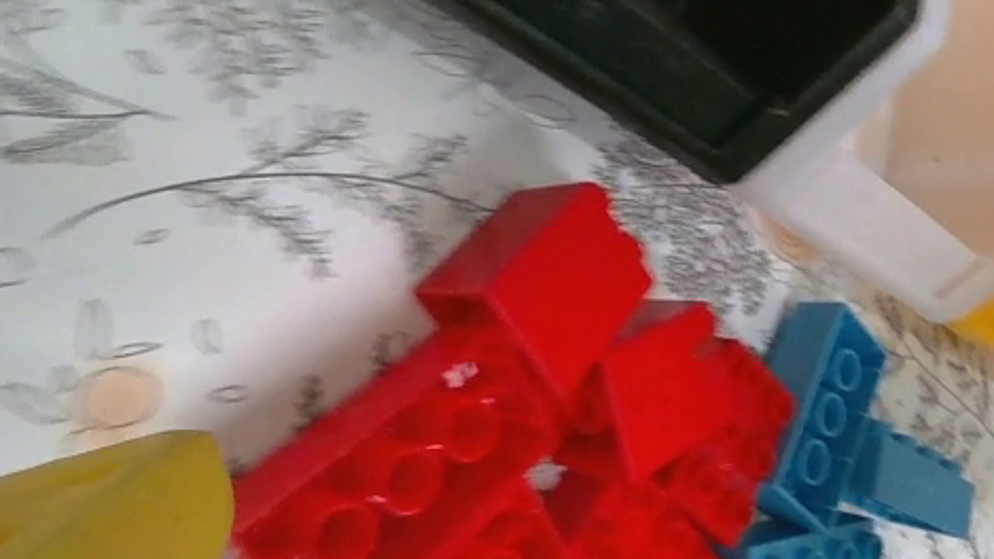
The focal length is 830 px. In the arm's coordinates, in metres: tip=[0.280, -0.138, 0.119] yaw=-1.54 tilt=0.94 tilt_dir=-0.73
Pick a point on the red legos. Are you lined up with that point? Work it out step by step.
Red legos: pixel (465, 496)
Spot straight below the gripper: (284, 396)
Gap right in the picture ≈ 0.030 m
Gap up in the picture ≈ -0.021 m
Picture right, in the arm's axes = (cos(yaw), sin(yaw)) = (cos(-1.54), sin(-1.54)) = (0.031, -1.000)
Picture up, in the arm's axes = (-sin(yaw), cos(yaw)) = (1.000, 0.031)
Move = gap right · picture right + gap up · picture up = 0.030 · (0.031, -1.000) + (-0.021) · (1.000, 0.031) = (-0.020, -0.031) m
New position = tip + move = (0.280, -0.138) + (-0.020, -0.031) = (0.260, -0.169) m
Distance to move = √((-0.020)² + (-0.031)²) = 0.037 m
Lined up (within 0.02 m)? 0.037 ≥ 0.02, so no
